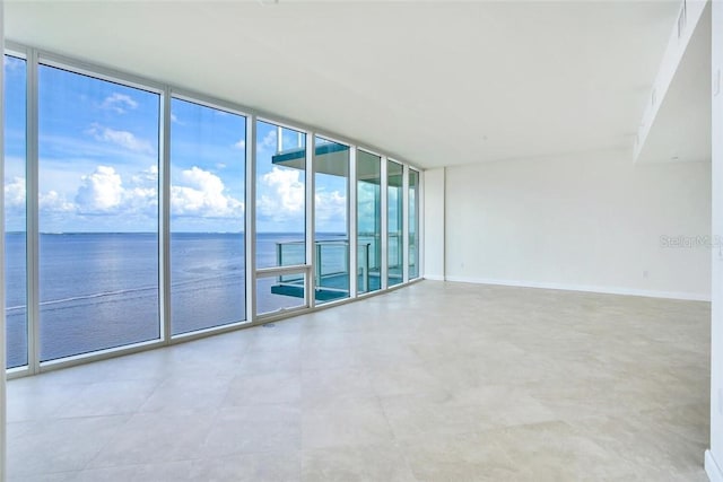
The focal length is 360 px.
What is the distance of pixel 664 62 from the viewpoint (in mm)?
3336

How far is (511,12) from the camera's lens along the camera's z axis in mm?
2662

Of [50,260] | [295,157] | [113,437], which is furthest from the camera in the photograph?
[295,157]

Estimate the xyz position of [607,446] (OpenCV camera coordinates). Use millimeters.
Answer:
(1475, 1234, 2178)

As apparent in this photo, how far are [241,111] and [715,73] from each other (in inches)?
178

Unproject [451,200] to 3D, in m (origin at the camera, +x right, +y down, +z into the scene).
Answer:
(2.25, -1.02, 9.10)

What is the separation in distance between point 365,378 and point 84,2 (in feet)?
11.8

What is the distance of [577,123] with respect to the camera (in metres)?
5.50

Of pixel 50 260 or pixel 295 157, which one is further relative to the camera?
pixel 295 157

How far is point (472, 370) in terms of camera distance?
3363mm

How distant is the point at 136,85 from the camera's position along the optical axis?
12.6 feet

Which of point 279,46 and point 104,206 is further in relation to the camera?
point 104,206

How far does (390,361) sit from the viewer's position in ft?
11.8

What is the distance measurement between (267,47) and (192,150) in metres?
1.87

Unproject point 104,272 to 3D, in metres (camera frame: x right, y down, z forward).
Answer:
(-2.79, 0.34, 3.94)

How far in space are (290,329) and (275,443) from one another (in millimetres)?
2625

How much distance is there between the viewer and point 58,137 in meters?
3.50

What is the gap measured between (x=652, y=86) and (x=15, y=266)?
21.7ft

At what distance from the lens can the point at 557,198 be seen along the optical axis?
7.79m

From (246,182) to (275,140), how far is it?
0.90m

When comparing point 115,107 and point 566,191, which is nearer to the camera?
point 115,107

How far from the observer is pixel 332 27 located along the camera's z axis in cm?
286

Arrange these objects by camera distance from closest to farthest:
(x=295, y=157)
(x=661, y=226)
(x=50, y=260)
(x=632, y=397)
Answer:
(x=632, y=397) → (x=50, y=260) → (x=295, y=157) → (x=661, y=226)
